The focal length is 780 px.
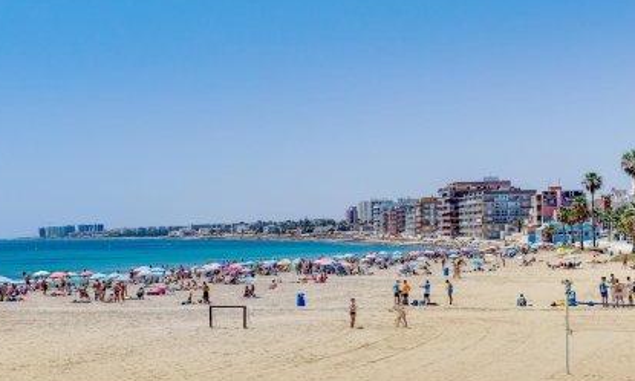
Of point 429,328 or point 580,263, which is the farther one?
point 580,263

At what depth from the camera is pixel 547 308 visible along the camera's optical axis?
113 feet

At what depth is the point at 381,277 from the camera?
6195 cm

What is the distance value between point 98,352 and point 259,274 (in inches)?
1771

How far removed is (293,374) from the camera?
18.7 metres

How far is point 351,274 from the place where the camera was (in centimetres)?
6542

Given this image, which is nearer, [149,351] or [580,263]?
[149,351]

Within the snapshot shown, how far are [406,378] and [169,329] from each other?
1320cm

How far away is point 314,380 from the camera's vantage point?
1795cm

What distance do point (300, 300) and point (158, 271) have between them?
84.1 ft

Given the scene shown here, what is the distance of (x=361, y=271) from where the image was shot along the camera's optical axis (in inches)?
2638

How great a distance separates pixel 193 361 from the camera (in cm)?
2077

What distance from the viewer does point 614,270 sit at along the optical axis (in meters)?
59.1

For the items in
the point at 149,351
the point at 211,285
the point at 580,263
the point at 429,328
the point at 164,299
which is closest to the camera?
the point at 149,351

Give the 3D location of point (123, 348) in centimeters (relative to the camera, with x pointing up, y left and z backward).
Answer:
(-495, 609, -2390)

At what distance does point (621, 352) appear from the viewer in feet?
69.6

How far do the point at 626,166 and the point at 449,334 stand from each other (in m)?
51.7

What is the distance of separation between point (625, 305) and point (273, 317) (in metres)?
14.8

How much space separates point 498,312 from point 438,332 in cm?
769

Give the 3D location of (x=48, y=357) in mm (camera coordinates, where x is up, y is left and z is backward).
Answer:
(-4897, 7894, -22206)

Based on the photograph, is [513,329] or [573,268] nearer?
[513,329]

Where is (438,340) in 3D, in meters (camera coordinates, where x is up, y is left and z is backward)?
(-4.61, -3.69, -24.06)

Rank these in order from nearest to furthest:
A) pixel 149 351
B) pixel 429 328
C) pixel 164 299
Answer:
pixel 149 351 < pixel 429 328 < pixel 164 299
